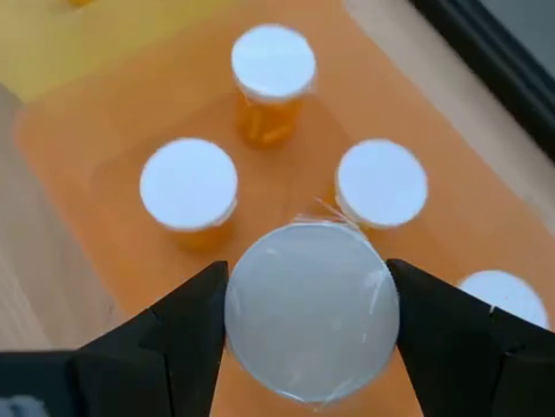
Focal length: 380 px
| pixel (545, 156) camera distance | 27.6 cm |
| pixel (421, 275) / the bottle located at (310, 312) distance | 2.9 cm |
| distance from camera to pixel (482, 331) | 6.5 cm |
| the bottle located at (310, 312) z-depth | 9.1 cm |
